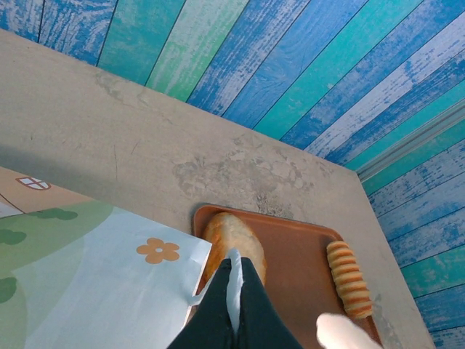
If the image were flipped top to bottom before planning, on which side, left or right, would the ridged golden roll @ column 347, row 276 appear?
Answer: right
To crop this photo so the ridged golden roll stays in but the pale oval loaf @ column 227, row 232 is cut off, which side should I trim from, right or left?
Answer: left
